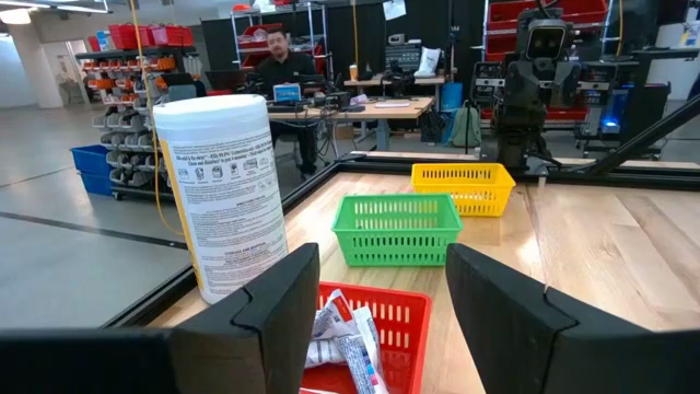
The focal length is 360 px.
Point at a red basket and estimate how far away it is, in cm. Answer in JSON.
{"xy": [399, 308], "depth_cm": 30.1}
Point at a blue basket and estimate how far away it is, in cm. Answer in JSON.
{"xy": [89, 154], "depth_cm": 321.4}
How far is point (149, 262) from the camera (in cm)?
215.8
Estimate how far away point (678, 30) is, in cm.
315.6
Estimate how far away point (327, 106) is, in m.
2.21
